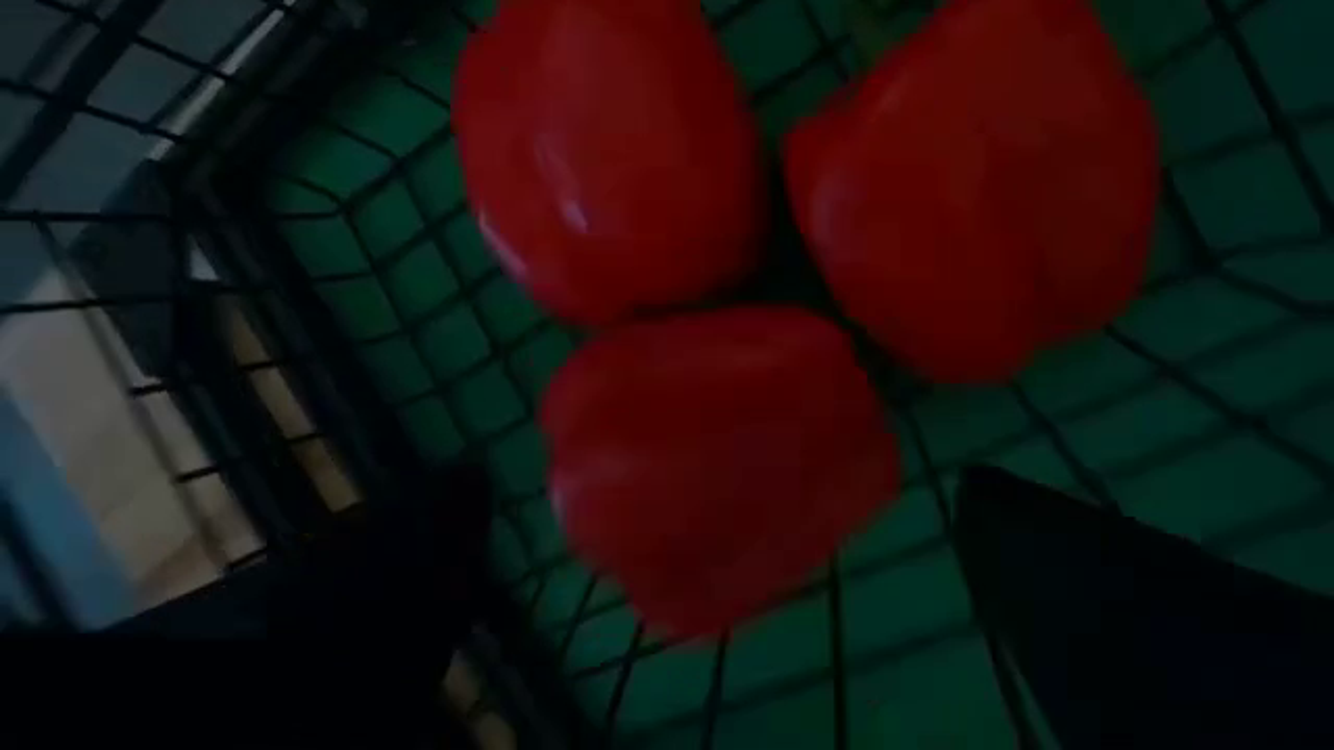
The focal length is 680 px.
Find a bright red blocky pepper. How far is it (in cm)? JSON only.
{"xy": [605, 123], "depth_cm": 13.3}
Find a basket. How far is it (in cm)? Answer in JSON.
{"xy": [1164, 417], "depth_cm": 17.9}
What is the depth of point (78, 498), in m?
0.281
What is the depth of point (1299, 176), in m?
0.164
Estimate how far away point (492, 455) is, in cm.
23.6
